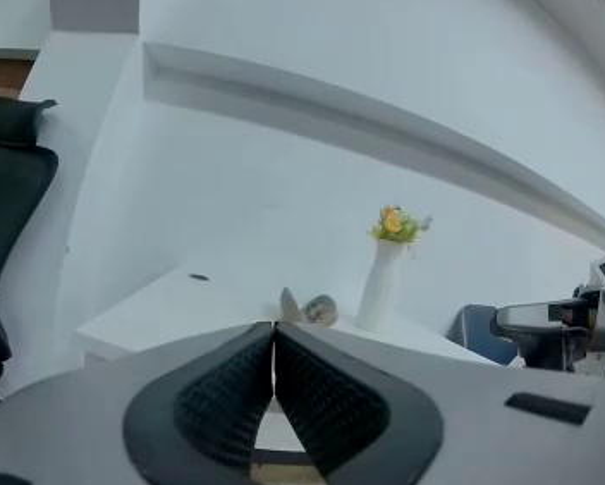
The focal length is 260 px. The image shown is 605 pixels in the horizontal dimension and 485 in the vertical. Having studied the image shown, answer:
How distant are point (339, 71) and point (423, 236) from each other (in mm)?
760

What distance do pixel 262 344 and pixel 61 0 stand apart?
48.33 inches

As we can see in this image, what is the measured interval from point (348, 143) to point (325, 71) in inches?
11.97

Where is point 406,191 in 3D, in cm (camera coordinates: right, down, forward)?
(44.7, -20.5, 106.8)

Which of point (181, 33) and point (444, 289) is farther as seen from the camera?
point (444, 289)

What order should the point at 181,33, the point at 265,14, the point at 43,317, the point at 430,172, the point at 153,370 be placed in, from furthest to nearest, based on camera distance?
the point at 430,172, the point at 265,14, the point at 181,33, the point at 43,317, the point at 153,370

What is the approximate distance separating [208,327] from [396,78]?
1022 millimetres

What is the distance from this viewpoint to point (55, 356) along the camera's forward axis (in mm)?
586

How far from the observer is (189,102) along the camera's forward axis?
0.819 metres

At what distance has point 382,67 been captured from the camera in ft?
2.731

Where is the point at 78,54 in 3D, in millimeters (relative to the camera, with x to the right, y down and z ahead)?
(-758, -611, 533)

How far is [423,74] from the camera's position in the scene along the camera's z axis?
881 millimetres

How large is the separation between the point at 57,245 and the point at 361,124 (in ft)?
3.871

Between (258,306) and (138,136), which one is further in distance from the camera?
(138,136)

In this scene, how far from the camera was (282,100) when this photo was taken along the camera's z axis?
0.911 m

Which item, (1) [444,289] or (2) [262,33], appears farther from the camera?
(1) [444,289]

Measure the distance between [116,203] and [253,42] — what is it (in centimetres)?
76.1

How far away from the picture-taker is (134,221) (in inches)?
31.38

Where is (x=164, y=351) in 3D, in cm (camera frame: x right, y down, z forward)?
(-4.7, 4.0, 8.2)

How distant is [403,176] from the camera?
1.062m

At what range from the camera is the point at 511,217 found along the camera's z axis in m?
1.267

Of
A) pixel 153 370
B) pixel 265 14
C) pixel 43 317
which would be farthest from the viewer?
pixel 265 14

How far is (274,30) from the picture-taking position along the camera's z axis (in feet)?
2.373
